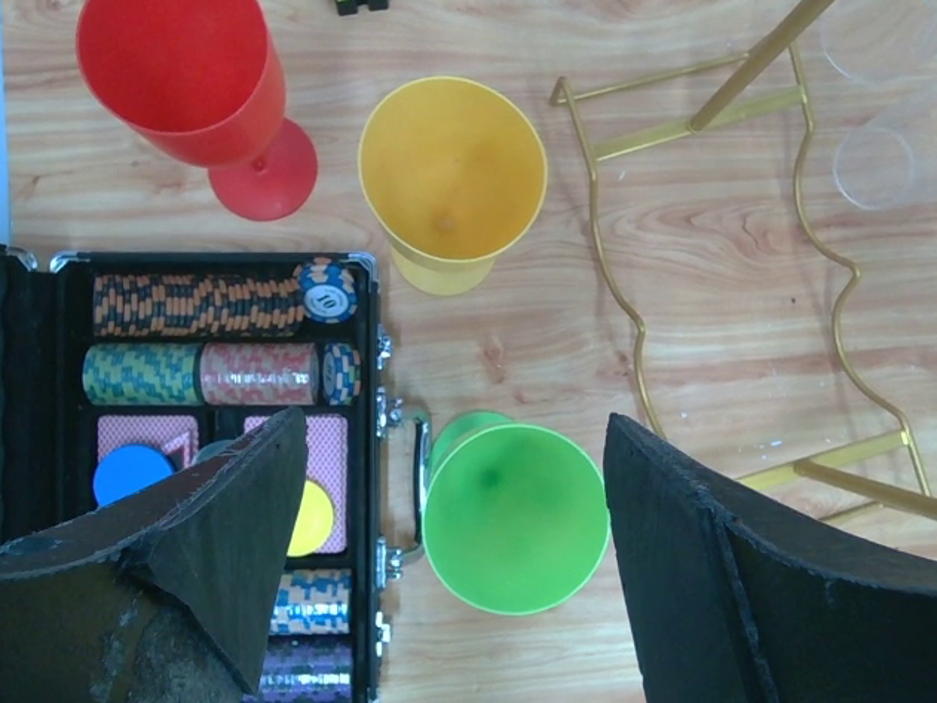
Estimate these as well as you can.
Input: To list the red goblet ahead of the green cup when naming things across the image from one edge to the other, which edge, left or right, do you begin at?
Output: left
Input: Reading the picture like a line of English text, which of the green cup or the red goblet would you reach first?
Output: the red goblet
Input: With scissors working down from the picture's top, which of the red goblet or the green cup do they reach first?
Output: the red goblet
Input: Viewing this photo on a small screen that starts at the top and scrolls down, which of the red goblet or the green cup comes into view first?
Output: the red goblet
